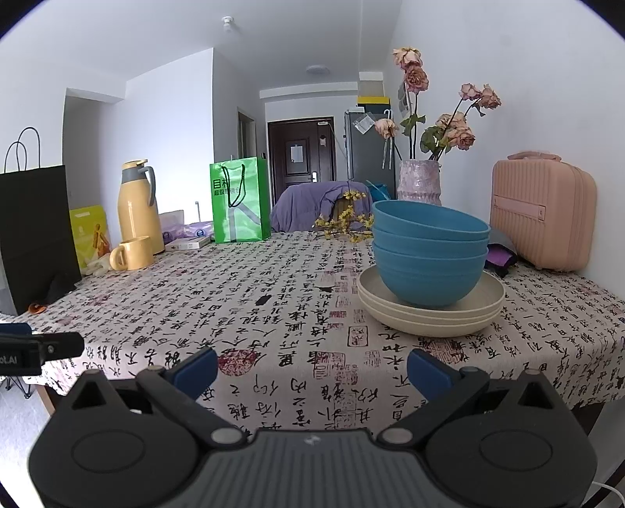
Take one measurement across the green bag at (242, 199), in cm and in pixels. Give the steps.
Physical size ≈ 18.8 cm
Edges: (211, 202), (269, 198)
Size in pixels = sqrt((269 - 211)^2 + (202 - 198)^2) = 58 px
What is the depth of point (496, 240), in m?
0.499
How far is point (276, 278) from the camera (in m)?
0.520
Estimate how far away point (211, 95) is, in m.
2.540
